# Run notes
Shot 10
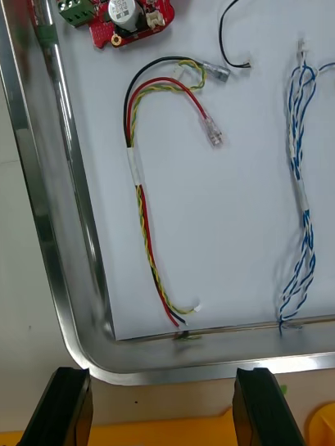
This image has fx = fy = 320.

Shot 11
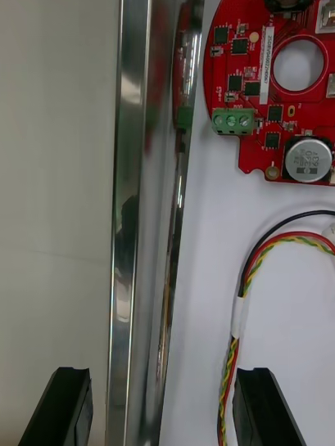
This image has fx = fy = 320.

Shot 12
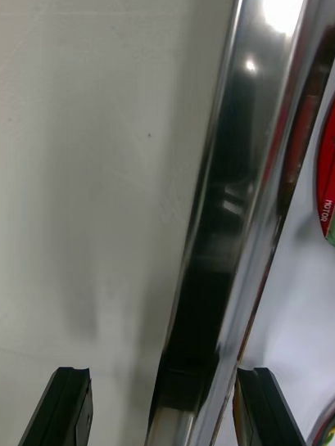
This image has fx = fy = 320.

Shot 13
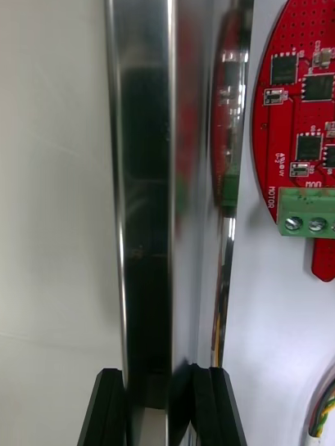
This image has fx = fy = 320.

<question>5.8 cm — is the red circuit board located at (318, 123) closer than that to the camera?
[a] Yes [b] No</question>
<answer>[b] No</answer>
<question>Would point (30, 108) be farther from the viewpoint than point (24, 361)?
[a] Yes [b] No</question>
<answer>[b] No</answer>
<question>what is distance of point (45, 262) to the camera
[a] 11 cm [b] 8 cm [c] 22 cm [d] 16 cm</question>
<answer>[a] 11 cm</answer>
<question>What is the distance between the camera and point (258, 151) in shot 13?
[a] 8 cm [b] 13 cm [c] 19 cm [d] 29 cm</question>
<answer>[a] 8 cm</answer>
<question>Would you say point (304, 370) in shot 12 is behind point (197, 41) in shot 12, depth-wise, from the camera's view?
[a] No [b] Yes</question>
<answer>[b] Yes</answer>
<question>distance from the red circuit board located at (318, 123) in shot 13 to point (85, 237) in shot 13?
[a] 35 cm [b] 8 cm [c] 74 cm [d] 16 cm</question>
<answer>[b] 8 cm</answer>
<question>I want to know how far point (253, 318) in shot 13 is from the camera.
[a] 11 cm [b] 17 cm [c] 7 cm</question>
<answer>[a] 11 cm</answer>
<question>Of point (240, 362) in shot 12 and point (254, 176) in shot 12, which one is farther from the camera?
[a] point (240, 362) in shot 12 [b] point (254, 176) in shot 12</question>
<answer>[a] point (240, 362) in shot 12</answer>
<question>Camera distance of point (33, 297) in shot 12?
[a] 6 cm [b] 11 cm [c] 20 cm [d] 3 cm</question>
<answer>[b] 11 cm</answer>
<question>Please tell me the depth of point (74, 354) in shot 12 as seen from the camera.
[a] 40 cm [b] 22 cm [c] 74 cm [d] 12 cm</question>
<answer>[d] 12 cm</answer>
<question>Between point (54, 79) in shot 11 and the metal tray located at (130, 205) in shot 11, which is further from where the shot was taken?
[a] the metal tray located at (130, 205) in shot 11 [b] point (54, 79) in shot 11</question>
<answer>[b] point (54, 79) in shot 11</answer>
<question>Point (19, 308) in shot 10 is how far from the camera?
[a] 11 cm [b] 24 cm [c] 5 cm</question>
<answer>[b] 24 cm</answer>
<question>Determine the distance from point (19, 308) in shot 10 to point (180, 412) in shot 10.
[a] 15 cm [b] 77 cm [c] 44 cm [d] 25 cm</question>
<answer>[a] 15 cm</answer>
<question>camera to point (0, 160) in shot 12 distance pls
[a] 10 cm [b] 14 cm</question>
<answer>[a] 10 cm</answer>
